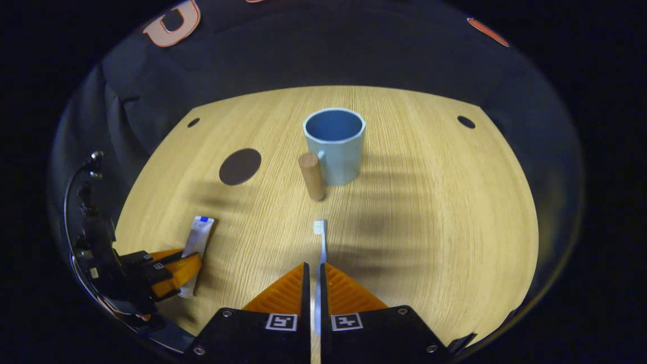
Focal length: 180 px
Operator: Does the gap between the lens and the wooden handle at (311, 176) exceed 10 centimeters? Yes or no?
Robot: yes
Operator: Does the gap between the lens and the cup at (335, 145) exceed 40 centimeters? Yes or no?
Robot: no
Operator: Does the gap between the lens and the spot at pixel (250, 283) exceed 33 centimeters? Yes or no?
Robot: no
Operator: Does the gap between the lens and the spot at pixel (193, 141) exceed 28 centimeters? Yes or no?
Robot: yes
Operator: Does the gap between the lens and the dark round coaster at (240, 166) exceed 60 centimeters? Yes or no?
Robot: no
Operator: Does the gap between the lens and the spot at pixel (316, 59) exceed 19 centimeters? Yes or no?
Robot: yes
